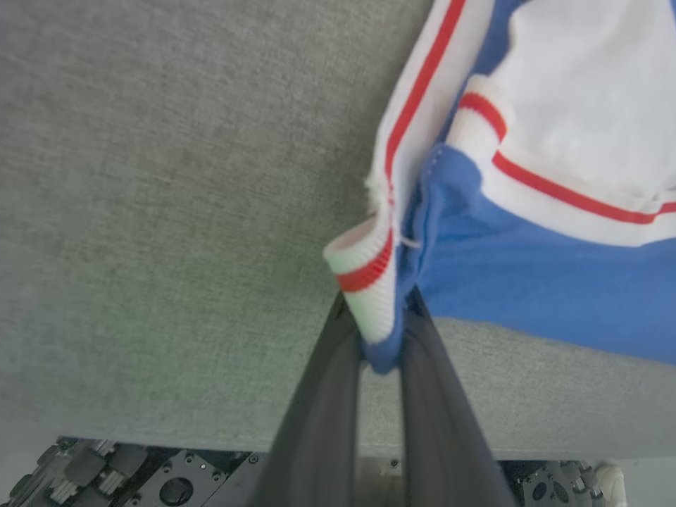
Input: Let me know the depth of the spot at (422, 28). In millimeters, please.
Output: 92 millimeters.
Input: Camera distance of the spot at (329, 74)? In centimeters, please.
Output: 9.0 centimeters.
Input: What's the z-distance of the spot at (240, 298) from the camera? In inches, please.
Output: 4.2 inches.
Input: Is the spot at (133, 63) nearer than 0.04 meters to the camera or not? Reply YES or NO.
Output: NO.
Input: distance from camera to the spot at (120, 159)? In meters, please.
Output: 0.089 meters.
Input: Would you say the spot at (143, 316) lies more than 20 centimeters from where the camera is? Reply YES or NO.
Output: NO.
